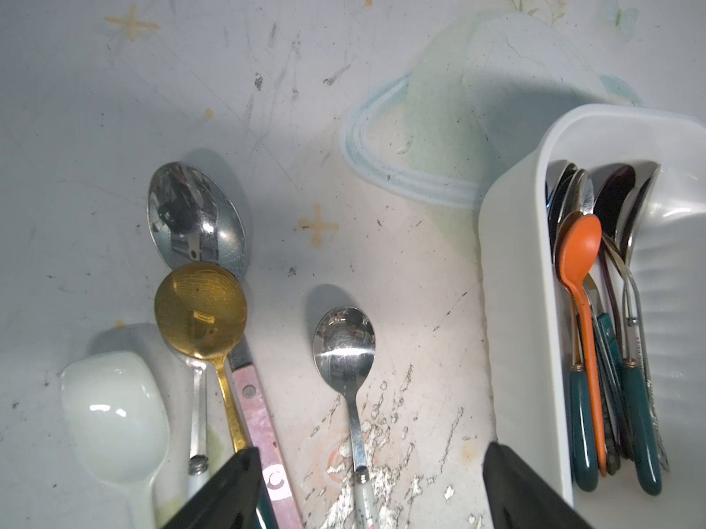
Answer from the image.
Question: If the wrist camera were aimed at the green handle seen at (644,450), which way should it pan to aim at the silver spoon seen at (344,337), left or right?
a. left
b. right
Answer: a

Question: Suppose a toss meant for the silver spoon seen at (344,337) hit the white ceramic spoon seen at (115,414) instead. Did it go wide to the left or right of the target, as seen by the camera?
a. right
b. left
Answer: b

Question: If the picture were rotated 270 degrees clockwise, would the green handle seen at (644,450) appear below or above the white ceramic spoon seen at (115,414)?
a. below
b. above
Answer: b

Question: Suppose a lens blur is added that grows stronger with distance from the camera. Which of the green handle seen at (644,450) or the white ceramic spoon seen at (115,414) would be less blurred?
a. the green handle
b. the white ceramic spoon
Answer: b

